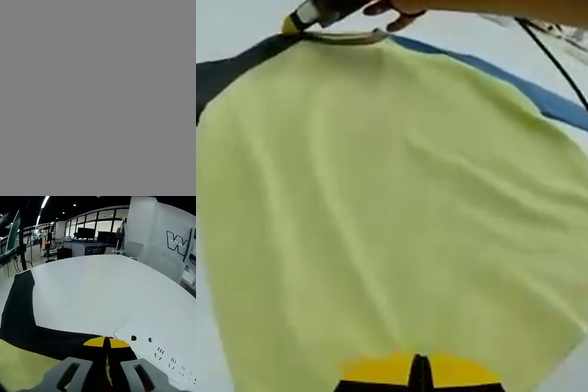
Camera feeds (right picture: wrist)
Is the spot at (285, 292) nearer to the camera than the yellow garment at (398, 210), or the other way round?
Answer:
the spot at (285, 292)
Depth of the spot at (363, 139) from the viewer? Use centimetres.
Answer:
21 centimetres
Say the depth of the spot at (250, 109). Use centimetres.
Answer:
20 centimetres
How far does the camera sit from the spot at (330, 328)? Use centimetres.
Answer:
12 centimetres
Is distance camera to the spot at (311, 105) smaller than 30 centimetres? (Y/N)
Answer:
Y
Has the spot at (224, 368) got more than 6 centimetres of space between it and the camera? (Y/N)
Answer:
Y
